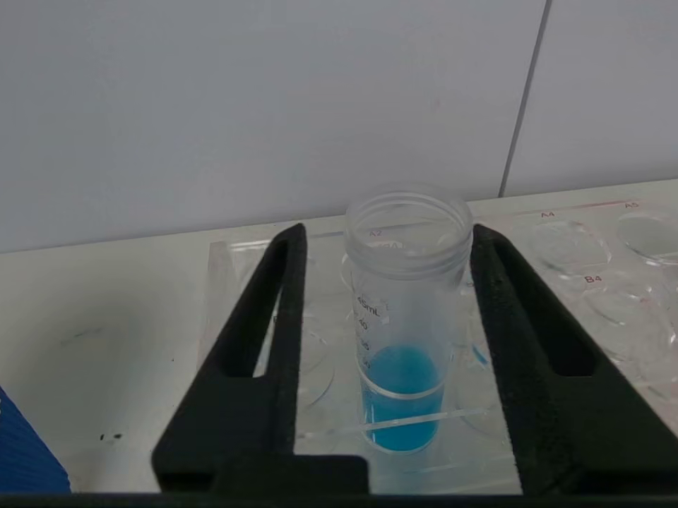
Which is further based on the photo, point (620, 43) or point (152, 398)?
point (620, 43)

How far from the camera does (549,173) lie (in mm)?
317

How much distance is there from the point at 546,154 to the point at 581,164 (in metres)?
0.032

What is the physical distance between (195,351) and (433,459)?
0.135m

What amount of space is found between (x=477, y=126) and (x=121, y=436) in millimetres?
261

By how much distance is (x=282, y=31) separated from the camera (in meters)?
0.228

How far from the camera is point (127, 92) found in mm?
239

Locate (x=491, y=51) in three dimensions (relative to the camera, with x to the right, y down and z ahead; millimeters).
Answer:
(85, -113, 250)

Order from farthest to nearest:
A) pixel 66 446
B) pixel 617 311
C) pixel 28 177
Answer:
pixel 28 177 → pixel 617 311 → pixel 66 446

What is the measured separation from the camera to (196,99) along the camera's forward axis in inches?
9.71

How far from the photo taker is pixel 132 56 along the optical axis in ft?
0.745

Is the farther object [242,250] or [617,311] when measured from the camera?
[242,250]

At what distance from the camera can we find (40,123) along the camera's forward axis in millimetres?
244

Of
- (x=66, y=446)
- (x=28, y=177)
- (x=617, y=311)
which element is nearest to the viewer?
(x=66, y=446)

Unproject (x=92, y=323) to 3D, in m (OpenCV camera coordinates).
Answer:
(-0.141, 0.040, 0.263)

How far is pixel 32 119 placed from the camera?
24.2cm

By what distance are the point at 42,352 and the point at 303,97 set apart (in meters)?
0.198

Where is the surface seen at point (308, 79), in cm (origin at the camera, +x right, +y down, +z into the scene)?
(-1.6, -9.5, 24.7)

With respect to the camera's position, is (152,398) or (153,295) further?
(153,295)

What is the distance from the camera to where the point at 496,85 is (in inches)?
10.43

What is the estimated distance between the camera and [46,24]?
21.2 cm

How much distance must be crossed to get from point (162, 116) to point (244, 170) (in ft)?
0.180

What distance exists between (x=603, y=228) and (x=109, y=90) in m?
0.306
